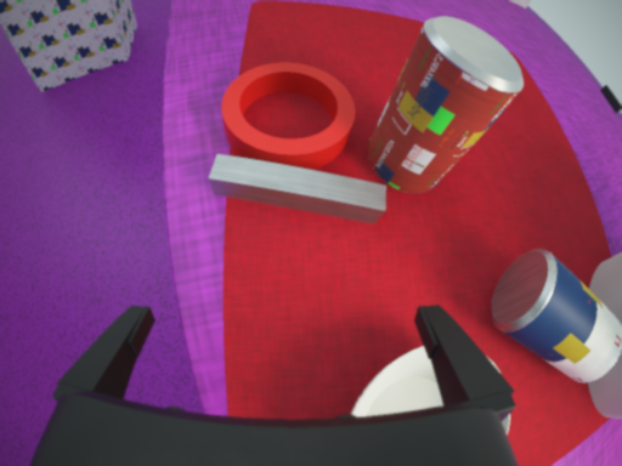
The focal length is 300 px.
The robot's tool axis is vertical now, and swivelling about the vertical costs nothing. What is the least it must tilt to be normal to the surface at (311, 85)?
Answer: 89°
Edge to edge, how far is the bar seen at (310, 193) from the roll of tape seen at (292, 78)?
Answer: 0.7 centimetres
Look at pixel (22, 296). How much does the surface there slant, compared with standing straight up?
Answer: 90°
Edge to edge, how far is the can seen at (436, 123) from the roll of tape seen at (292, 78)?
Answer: 1.8 centimetres
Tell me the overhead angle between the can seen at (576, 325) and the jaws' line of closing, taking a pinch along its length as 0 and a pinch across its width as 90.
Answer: 32°
